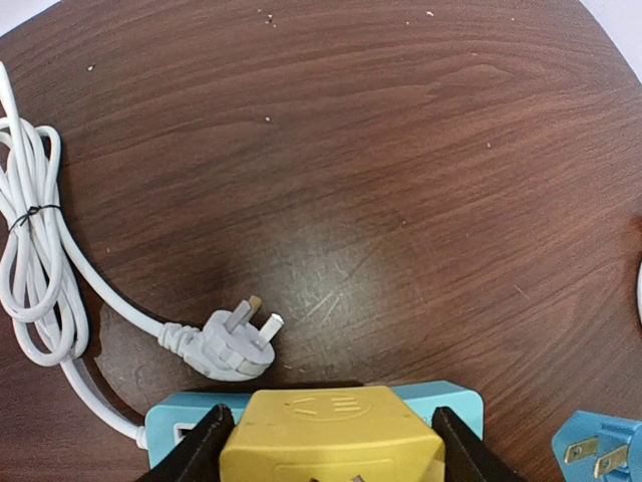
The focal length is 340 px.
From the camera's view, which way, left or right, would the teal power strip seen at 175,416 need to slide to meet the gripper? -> Right.
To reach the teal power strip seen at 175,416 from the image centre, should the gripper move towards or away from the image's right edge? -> Away from.
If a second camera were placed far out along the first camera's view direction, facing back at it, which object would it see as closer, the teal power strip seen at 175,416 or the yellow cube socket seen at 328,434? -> The teal power strip.
